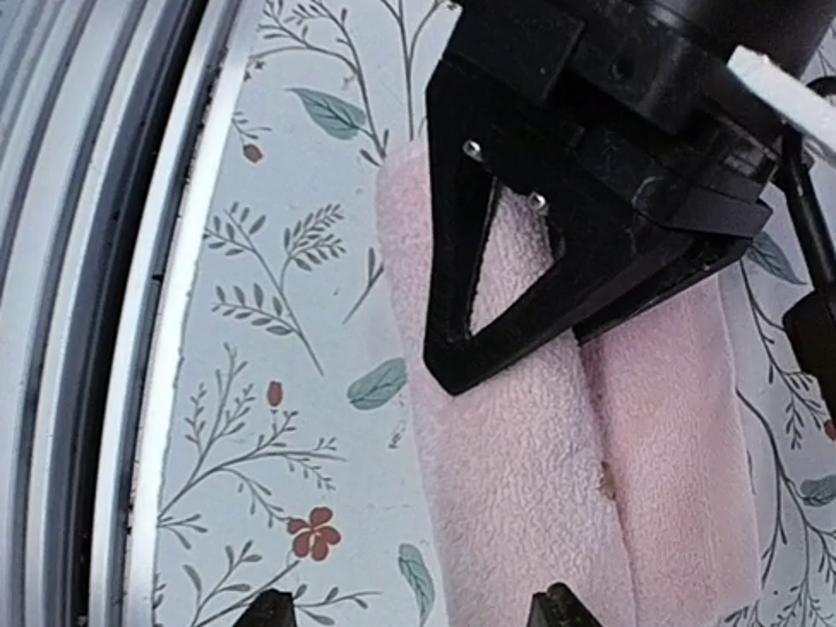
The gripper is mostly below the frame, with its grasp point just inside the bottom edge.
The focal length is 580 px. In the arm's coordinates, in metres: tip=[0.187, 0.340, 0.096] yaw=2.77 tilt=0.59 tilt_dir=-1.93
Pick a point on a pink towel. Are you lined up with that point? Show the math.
Pink towel: pixel (526, 519)
Where the gripper would land: (414, 514)
Gap right in the picture ≈ 0.027 m
Gap up in the picture ≈ 0.007 m
Picture right, in the arm's axes = (cos(yaw), sin(yaw)) = (cos(2.77), sin(2.77)) = (-0.932, 0.363)
Picture up, in the arm's axes = (-sin(yaw), cos(yaw)) = (-0.363, -0.932)
Move = gap right × picture right + gap up × picture up = 0.027 × (-0.932, 0.363) + 0.007 × (-0.363, -0.932) = (-0.028, 0.003) m
New position = tip + move = (0.187, 0.340) + (-0.028, 0.003) = (0.159, 0.343) m
Distance to move = √((-0.028)² + 0.003²) = 0.028 m
Lined up (within 0.02 m)? 0.028 ≥ 0.02, so no
